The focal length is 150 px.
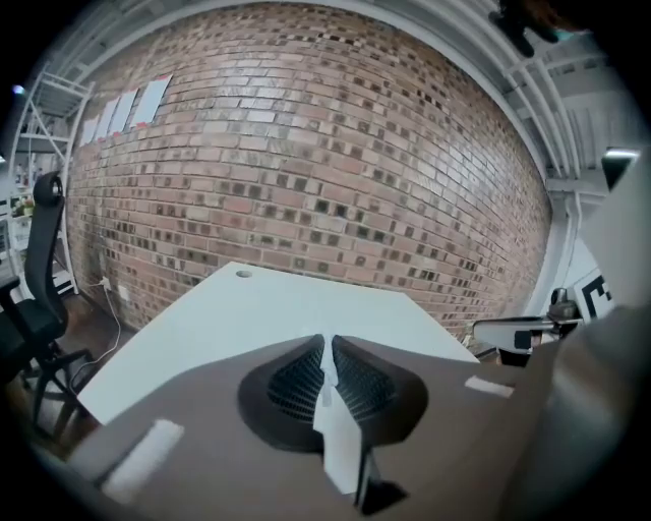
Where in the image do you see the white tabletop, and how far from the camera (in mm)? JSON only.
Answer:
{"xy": [274, 311], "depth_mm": 355}

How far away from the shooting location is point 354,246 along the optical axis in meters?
0.624

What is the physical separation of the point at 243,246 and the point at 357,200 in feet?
1.594

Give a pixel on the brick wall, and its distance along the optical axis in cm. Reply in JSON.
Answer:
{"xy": [304, 172], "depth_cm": 52.1}

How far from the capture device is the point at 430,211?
0.624 meters

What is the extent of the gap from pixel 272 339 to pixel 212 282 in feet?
0.882

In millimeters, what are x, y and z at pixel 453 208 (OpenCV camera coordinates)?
(661, -267, 634)

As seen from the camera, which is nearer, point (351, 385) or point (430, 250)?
point (351, 385)

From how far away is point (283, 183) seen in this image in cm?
52.3

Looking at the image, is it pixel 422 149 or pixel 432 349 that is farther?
pixel 422 149

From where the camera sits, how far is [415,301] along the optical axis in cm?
75.1

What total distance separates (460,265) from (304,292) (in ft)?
2.965

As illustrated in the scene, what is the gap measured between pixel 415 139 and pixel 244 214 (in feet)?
2.619

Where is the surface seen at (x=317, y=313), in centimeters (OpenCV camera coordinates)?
(-1.9, 14.4, 39.2)

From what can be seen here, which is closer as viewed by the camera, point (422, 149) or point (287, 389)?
point (287, 389)

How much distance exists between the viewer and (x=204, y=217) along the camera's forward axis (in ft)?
1.679

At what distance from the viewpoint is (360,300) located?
52.3cm

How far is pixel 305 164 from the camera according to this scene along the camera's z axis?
51.3 cm

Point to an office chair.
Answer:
(40, 296)

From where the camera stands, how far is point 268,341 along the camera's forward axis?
26.4 centimetres
